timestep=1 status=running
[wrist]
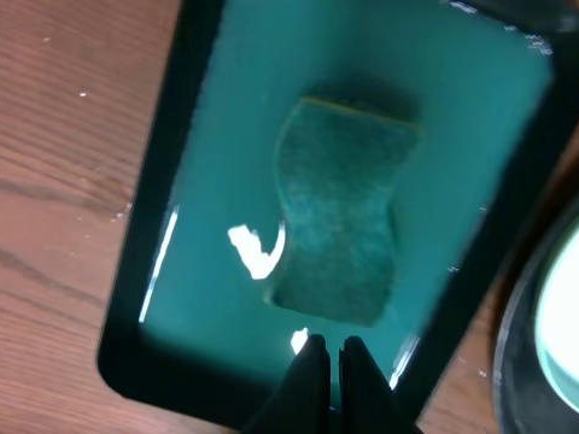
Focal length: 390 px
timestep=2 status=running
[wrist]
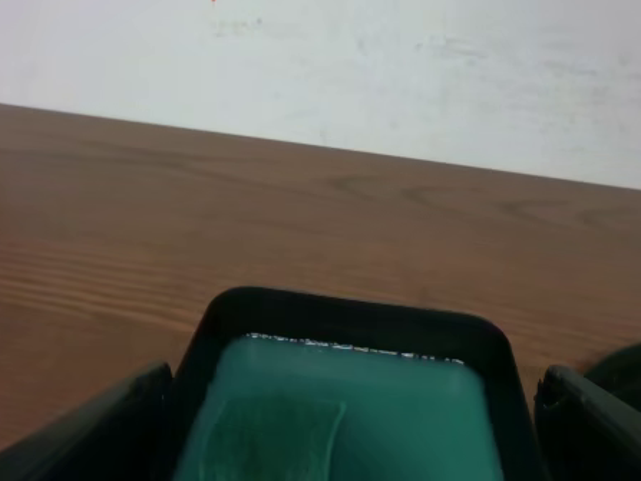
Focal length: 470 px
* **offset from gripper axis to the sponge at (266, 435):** left by 49 millimeters, down by 137 millimeters
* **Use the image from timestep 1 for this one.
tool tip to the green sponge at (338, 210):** 123 millimeters
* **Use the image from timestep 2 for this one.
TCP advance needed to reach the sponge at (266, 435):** 101 millimeters
